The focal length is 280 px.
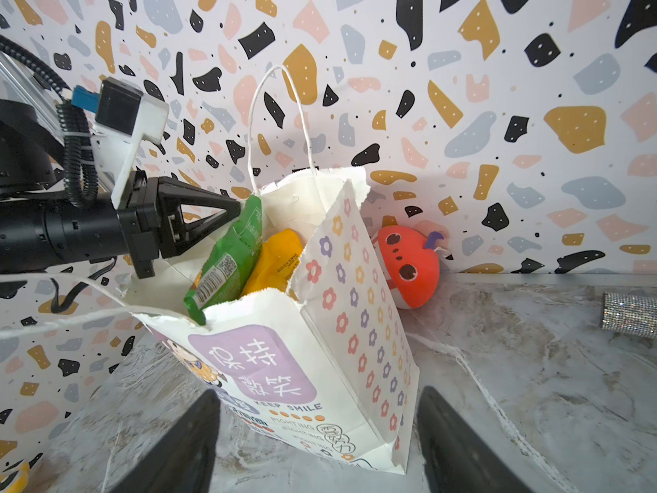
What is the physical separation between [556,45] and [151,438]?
2.323 ft

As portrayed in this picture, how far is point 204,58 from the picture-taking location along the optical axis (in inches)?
15.65

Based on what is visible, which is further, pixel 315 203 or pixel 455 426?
pixel 315 203

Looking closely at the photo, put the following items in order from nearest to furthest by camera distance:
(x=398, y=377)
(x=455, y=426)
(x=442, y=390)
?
(x=455, y=426) < (x=398, y=377) < (x=442, y=390)

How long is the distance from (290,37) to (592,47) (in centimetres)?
31.1

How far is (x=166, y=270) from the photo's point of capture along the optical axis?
0.885 feet

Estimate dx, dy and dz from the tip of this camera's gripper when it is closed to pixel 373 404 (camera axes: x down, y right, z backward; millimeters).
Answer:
(75, 42, -141)

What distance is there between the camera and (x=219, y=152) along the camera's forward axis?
50.1cm

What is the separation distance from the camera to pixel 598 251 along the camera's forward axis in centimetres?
37.2

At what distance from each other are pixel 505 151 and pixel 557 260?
177 mm

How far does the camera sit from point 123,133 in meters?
0.22

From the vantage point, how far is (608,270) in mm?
382

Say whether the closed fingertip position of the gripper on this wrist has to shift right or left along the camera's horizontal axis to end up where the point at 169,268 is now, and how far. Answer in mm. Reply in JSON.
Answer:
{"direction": "left", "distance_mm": 156}

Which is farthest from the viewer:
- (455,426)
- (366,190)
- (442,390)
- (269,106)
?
(269,106)

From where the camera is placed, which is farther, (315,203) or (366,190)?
(315,203)

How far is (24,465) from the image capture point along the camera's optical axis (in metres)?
0.45

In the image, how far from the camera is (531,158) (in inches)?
13.16

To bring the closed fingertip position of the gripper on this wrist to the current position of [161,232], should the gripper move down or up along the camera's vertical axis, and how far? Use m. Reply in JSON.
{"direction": "up", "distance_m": 0.063}

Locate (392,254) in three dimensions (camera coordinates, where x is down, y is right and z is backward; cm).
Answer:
(1.0, 9.1, -40.2)

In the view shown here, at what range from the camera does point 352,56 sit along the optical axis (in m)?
0.33

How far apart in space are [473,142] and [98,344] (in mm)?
860

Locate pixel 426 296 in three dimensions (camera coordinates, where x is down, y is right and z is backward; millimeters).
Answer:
(66, 136, -393)

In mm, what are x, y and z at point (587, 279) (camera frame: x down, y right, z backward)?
(41, 346, -381)

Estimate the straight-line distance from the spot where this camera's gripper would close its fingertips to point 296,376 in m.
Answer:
0.11

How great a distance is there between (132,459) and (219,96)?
1.814 ft

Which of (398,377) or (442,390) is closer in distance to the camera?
(398,377)

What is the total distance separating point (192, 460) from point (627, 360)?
0.41 meters
